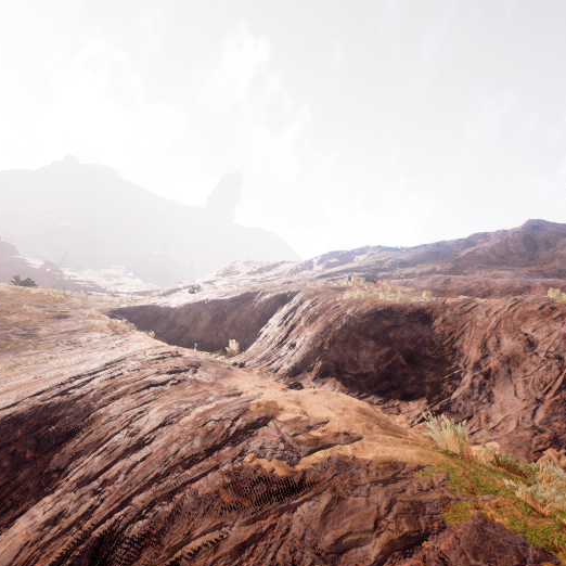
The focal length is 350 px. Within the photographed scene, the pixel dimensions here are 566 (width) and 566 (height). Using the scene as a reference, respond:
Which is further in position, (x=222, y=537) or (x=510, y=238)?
(x=510, y=238)

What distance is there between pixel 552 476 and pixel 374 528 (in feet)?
6.19

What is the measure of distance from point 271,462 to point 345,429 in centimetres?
76

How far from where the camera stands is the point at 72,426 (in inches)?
162

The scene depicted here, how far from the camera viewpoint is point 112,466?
10.1 ft

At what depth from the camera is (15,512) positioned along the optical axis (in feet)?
10.6

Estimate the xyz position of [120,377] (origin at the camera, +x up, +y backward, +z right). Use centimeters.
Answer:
(-140, -493, -236)

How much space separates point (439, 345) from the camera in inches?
291

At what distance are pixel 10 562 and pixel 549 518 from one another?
3.96m

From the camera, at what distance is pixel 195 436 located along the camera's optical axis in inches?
119

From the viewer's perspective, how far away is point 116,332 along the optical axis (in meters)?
12.4

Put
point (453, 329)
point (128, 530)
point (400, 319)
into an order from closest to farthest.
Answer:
point (128, 530), point (453, 329), point (400, 319)

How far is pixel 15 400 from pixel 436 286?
15.5 meters

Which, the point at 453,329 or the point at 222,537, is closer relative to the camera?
the point at 222,537

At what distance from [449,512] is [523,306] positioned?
252 inches

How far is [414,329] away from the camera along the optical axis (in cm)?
816

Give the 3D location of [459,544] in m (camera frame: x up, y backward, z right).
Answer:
(-1.52, -1.92, 1.02)

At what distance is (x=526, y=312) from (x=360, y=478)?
20.4 ft

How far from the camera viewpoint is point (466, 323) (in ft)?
24.6

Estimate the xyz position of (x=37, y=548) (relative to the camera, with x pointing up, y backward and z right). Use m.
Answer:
(-2.09, -2.57, -1.93)

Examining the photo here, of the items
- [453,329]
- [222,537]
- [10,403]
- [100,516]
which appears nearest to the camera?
[222,537]

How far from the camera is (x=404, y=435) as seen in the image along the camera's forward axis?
10.8 ft

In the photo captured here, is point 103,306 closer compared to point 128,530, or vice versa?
point 128,530
